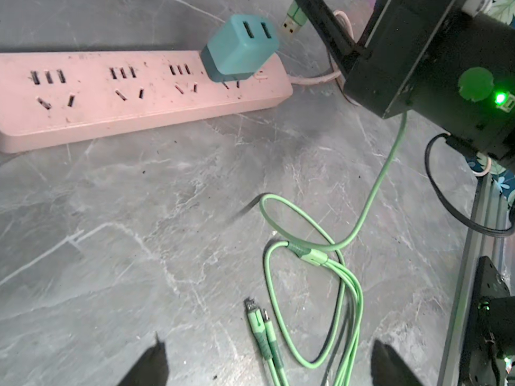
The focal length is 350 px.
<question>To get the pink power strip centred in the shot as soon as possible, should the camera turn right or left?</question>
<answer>left</answer>
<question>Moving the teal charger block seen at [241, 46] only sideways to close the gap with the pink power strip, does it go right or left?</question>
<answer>left</answer>
